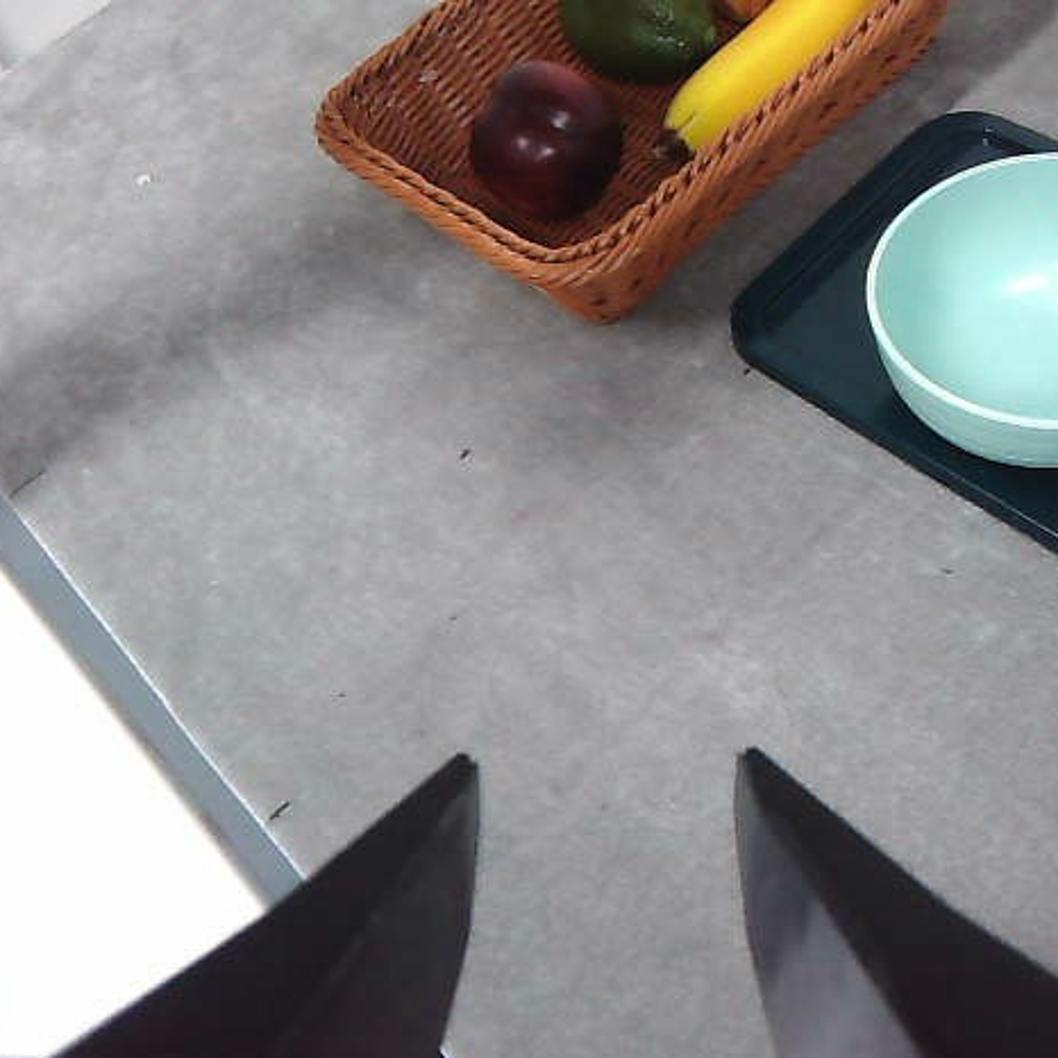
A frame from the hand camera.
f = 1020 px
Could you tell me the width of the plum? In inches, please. 2.5 in
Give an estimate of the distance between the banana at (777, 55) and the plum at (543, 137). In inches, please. 4.1 in
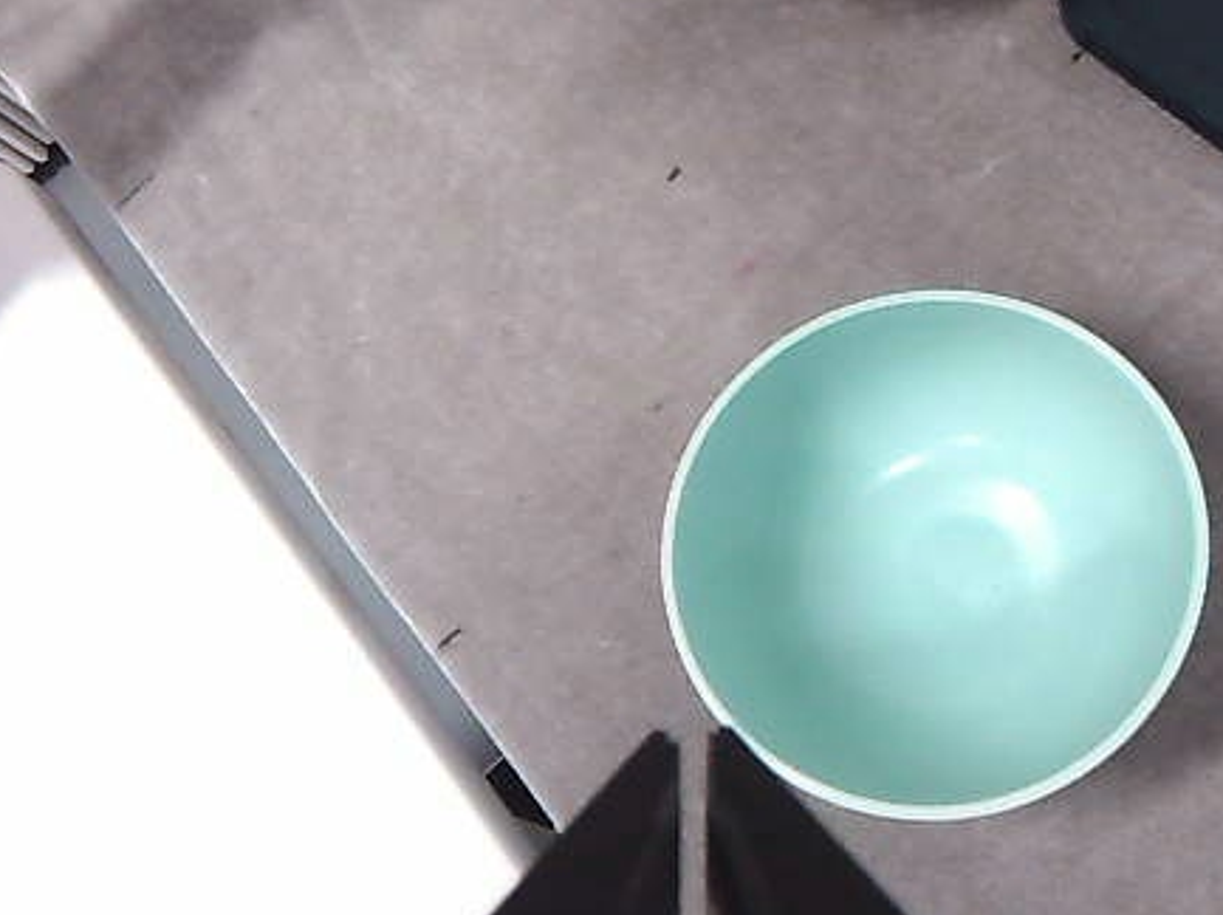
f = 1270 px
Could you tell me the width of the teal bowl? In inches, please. 4.6 in
